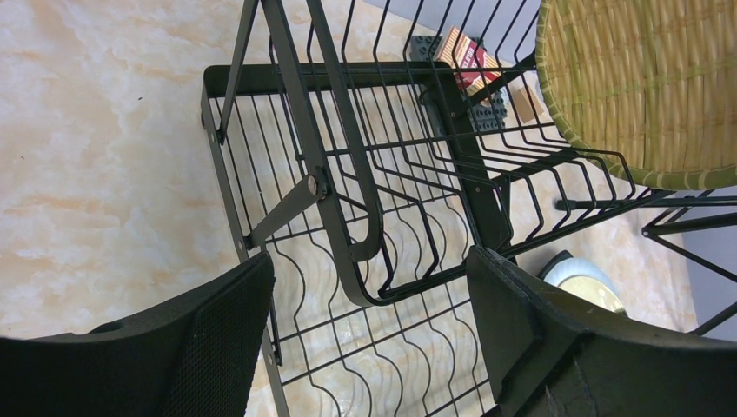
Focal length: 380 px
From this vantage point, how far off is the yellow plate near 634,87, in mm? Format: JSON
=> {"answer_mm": 228}
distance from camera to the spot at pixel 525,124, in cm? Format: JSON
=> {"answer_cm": 59.2}
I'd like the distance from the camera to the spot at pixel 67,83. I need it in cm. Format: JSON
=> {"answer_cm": 32.9}
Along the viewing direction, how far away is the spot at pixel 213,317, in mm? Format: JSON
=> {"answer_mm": 90}
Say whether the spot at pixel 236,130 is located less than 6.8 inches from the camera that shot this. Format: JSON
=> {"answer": false}
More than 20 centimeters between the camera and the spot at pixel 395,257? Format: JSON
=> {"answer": true}
